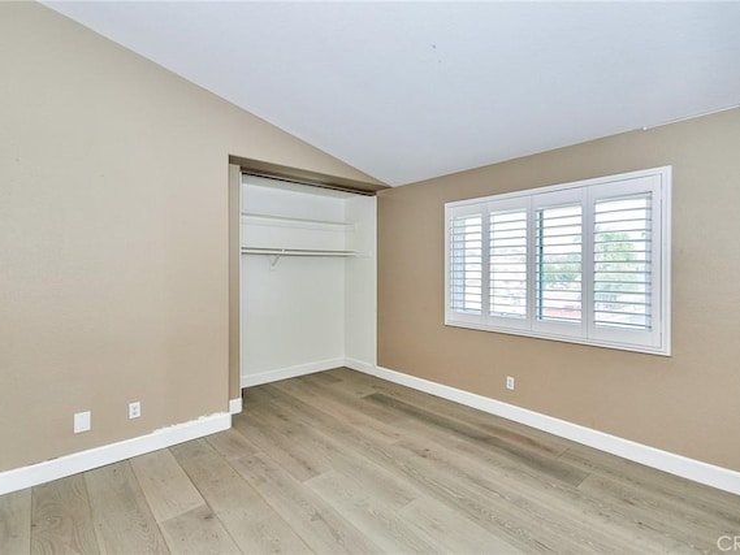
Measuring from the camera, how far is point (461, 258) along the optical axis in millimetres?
3797

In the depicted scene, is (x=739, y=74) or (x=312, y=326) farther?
(x=312, y=326)

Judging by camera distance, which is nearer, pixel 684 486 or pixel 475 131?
pixel 684 486

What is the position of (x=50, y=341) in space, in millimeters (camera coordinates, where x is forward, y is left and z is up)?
(2470, 2060, -411)

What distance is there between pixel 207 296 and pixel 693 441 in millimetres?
3581

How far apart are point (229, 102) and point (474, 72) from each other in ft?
6.60

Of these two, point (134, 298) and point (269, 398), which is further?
point (269, 398)

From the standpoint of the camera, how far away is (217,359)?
3.17 meters

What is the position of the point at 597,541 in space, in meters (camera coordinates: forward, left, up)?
(1.87, -1.13, -1.31)

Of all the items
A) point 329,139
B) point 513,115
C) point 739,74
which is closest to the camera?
point 739,74

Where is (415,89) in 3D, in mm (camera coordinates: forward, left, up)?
(2678, -324, 1334)

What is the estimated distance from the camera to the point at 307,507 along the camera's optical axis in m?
2.16

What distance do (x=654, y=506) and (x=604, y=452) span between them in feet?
2.07

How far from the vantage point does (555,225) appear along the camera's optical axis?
9.90 feet

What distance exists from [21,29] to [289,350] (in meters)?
3.57

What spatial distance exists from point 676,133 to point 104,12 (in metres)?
3.77

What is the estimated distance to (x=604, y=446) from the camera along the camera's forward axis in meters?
2.78

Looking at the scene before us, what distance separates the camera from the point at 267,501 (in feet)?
7.30

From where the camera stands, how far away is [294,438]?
303 centimetres

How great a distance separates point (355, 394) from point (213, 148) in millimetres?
2737

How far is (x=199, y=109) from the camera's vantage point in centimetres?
306

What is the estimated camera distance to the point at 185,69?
289 cm

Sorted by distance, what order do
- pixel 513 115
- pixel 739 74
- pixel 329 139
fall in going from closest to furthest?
pixel 739 74, pixel 513 115, pixel 329 139
